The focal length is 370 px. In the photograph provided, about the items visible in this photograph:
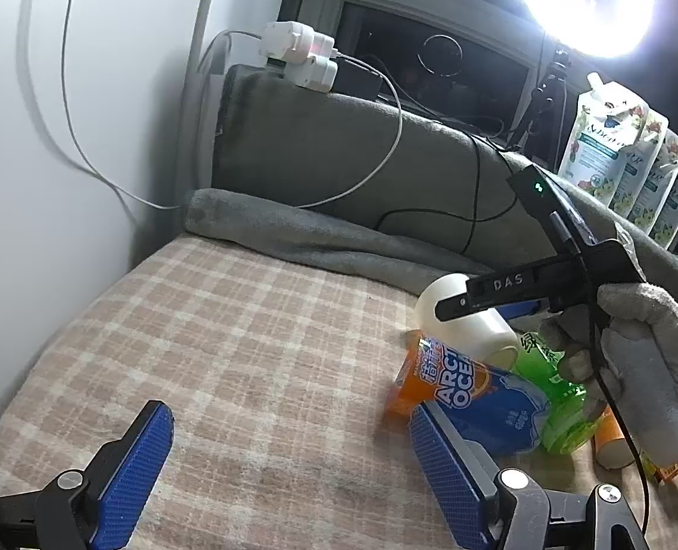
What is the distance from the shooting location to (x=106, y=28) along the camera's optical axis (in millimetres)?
214

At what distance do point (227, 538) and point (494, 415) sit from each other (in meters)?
0.191

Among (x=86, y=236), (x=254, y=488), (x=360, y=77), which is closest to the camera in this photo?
(x=254, y=488)

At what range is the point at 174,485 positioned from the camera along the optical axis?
0.547 feet

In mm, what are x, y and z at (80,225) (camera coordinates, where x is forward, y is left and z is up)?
(280, 240, 52)

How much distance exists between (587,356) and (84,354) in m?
0.365

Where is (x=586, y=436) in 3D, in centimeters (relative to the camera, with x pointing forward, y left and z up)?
(25.7, -23.5, -13.9)

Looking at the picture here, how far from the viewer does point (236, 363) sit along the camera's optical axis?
266 mm

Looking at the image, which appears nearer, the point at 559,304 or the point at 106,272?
the point at 559,304

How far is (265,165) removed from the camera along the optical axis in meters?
0.430

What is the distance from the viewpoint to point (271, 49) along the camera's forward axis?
382 millimetres

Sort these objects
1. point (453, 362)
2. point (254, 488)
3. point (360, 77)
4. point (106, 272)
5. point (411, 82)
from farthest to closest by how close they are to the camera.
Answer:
point (411, 82)
point (360, 77)
point (106, 272)
point (453, 362)
point (254, 488)

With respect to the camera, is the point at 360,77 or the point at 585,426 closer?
the point at 585,426

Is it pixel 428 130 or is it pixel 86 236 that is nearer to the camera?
pixel 86 236

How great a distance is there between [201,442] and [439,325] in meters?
0.227

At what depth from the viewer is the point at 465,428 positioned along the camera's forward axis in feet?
0.781

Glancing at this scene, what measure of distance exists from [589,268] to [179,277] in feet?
1.138

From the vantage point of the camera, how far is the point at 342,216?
45.2 cm

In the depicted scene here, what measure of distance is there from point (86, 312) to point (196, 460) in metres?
0.181

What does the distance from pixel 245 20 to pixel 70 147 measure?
0.381 meters

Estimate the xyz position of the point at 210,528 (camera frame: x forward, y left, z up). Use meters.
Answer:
(0.152, 0.065, -0.134)

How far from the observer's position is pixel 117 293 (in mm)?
291

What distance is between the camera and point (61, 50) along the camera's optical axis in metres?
0.177
